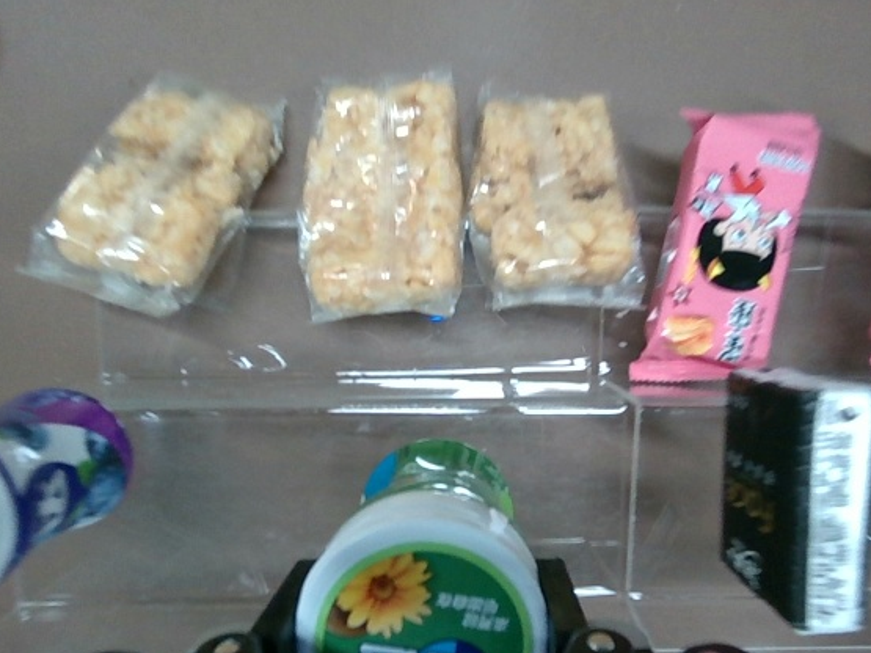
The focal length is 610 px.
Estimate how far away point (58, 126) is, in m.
0.296
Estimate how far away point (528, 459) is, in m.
0.313
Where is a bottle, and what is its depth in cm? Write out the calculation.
Location: (422, 628)
Endpoints: (300, 594), (540, 594)
Span in pixels = 540 - 300 = 240 px
Real span ≈ 5.0 cm
Depth = focal length * real span / span in pixels = 610 * 5.0 / 240 = 12.7 cm
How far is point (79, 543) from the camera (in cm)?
31.1
